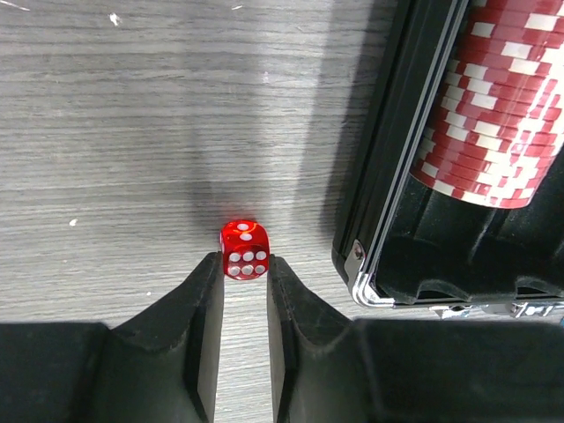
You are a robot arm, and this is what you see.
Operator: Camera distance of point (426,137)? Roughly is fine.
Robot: 12 centimetres
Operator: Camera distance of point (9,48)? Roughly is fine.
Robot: 10 centimetres
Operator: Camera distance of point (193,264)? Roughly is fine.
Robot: 16 centimetres
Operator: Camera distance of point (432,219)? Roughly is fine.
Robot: 17 centimetres
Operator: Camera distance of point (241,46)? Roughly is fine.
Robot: 12 centimetres
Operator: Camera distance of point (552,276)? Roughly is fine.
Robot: 17 centimetres
